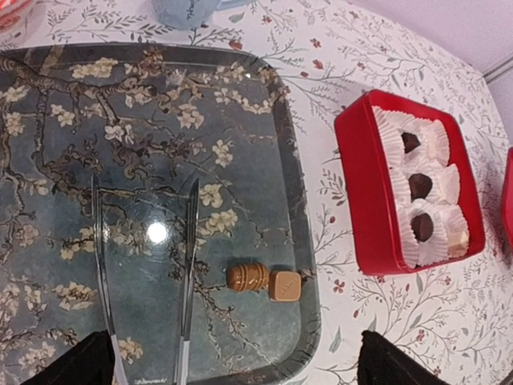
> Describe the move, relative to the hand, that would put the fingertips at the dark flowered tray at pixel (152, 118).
left 7.0 centimetres; up 4.9 centimetres; forward 18.5 centimetres
